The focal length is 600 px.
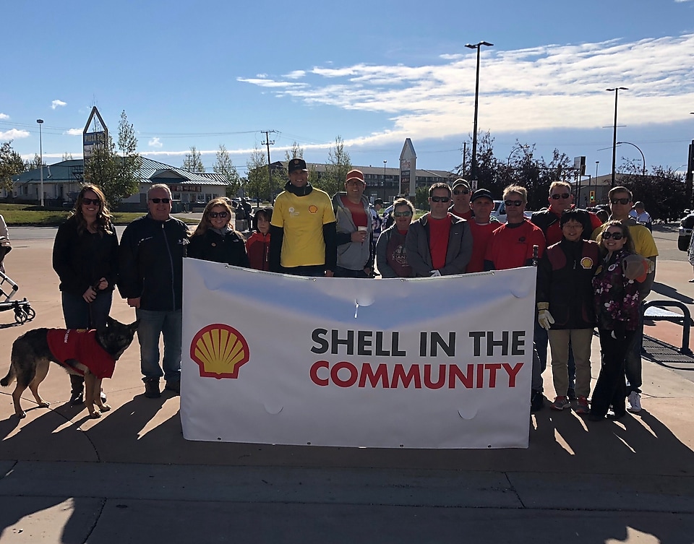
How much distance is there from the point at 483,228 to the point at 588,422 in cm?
187

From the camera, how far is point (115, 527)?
3.29m

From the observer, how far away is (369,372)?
13.4ft

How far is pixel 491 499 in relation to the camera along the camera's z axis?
3668 mm

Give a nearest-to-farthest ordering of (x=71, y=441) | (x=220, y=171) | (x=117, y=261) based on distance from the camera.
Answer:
(x=71, y=441) → (x=117, y=261) → (x=220, y=171)

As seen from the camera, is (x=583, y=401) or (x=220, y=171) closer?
(x=583, y=401)

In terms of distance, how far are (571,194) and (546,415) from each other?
2.04m

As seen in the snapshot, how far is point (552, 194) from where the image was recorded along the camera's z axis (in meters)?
5.50

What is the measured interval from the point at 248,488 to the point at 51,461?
1.42 meters

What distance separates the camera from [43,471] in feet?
13.0

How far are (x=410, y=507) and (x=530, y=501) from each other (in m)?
0.74

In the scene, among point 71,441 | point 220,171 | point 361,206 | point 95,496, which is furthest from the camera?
point 220,171

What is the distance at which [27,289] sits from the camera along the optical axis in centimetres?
1105

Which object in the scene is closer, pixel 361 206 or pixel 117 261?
pixel 117 261

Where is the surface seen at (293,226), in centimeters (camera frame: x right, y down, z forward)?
(-49, -42, 555)

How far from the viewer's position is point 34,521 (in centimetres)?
335

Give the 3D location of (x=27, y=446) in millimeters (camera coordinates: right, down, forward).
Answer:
(-2274, 1244, 4293)

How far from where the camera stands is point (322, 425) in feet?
13.6

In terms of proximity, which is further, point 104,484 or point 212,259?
point 212,259

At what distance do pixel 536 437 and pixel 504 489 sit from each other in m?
0.90

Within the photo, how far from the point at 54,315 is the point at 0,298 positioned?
1.95 m

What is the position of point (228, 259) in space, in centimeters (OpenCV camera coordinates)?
(-107, -11, 542)

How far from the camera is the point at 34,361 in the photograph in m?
4.73
